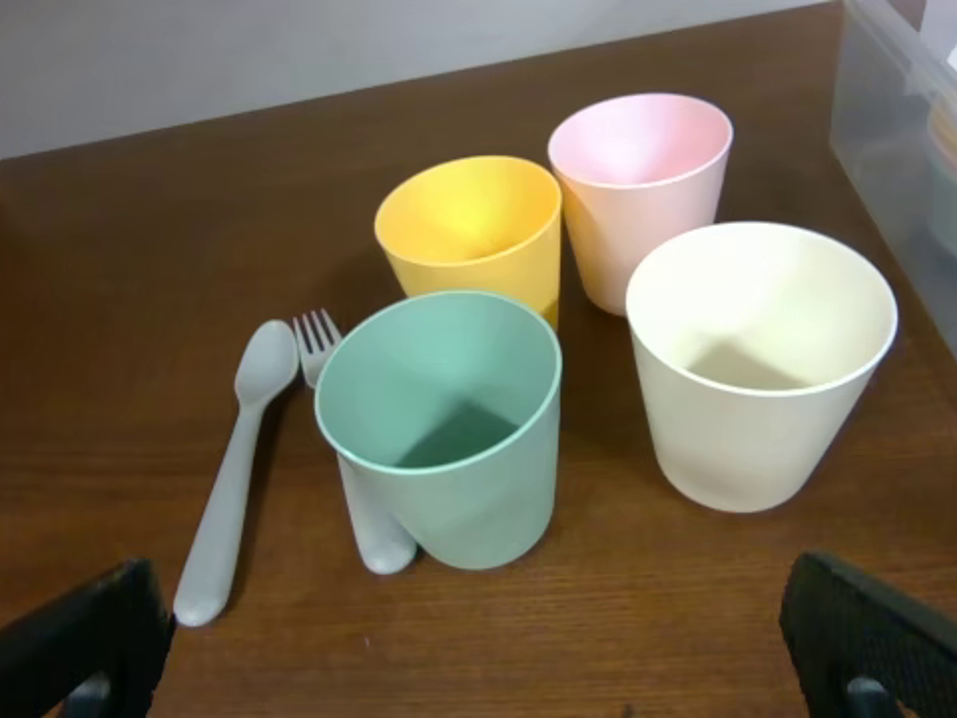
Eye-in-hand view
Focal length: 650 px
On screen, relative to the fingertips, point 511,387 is higher.
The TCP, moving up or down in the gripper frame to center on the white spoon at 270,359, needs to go 7.4 cm down.
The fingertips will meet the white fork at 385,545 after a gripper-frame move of 3.7 cm left, 10.3 cm down and 12.4 cm forward.
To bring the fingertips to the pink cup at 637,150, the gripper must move 7.4 cm right, 2.6 cm up and 25.2 cm forward.
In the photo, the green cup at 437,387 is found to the left of the gripper.
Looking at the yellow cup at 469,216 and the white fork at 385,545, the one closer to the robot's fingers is the white fork.
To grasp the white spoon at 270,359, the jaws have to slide left.
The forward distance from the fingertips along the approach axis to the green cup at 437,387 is 15.0 cm.
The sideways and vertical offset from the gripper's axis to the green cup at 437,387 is 1.7 cm left and 4.7 cm down.
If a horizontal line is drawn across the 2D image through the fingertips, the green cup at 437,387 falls above it.
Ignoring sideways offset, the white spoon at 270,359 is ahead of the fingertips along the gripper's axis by 22.8 cm.
